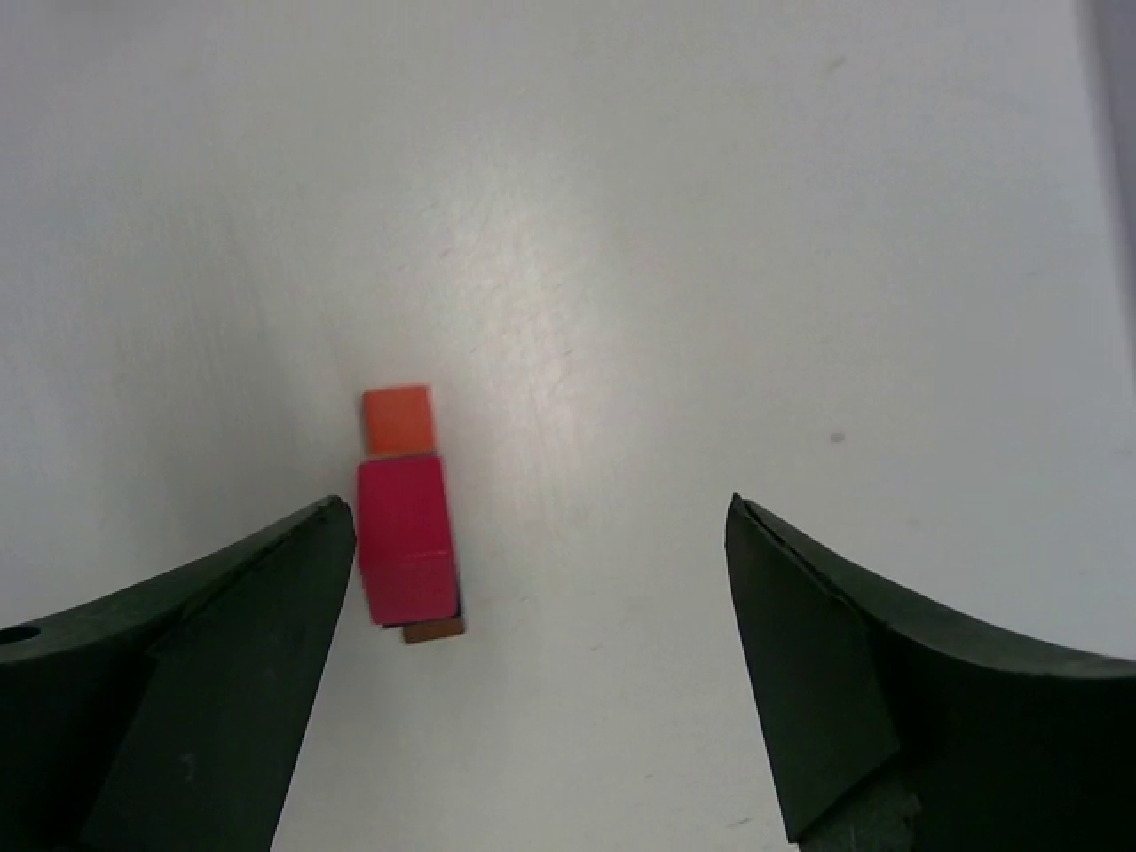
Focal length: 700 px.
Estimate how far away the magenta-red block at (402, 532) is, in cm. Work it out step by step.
True size ≈ 5.6 cm
Endpoints: (392, 459), (415, 621)
Apparent size = √((415 - 392)² + (621 - 459)²) = 164 px
Distance = focal length · true size / apparent size = 700 · 5.6 / 164 = 23.9 cm
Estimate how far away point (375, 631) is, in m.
0.349
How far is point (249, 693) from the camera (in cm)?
10.1
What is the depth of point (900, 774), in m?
0.073
